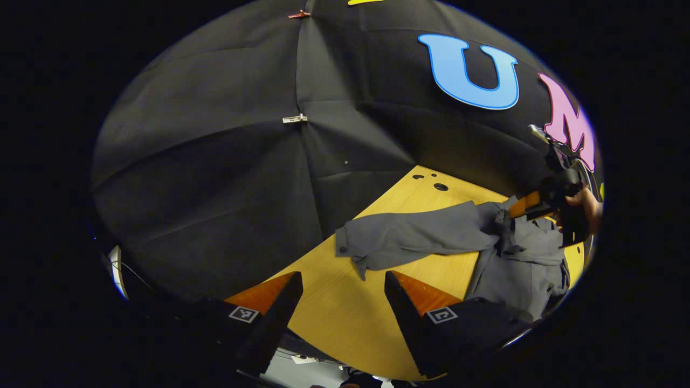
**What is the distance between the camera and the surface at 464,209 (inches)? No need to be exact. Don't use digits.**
Sixteen inches.

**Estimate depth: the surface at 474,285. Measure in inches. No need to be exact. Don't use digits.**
Nine inches.

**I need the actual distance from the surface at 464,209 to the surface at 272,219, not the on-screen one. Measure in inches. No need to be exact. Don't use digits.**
Twenty-seven inches.

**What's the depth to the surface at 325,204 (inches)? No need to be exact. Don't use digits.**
Thirty-one inches.

